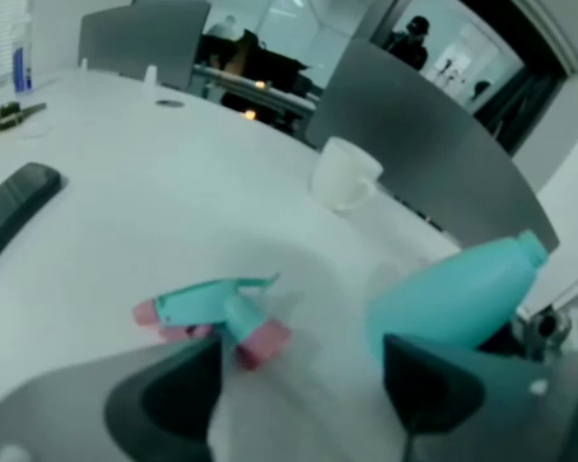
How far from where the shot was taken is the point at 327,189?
24.1 centimetres

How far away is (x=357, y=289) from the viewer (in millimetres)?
176

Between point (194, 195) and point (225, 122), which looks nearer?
point (194, 195)

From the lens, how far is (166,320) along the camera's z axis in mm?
86

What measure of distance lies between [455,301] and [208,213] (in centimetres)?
20.8

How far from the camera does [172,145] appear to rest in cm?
24.2

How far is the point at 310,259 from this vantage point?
184mm

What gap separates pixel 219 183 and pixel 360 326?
211 mm

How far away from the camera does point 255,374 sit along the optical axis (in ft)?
0.325

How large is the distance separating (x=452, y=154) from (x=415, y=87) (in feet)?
0.507

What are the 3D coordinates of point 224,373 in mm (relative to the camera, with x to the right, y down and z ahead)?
(-39, 83, 94)

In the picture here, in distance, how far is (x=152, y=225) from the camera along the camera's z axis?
0.146 metres

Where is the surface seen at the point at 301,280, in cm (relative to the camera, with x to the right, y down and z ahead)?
(1.0, 4.3, 16.2)

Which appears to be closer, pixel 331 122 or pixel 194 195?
pixel 194 195

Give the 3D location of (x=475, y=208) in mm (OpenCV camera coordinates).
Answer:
(437, -62, 337)

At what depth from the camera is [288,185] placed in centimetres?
27.0

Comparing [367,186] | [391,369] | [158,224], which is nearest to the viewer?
[391,369]

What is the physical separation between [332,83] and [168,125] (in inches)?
12.24

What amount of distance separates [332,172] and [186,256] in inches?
7.16

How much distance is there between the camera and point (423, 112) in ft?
0.947

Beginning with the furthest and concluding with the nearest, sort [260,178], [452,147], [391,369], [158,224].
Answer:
[452,147], [260,178], [158,224], [391,369]

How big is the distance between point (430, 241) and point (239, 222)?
1.265 feet

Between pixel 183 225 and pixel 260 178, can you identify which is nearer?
pixel 183 225
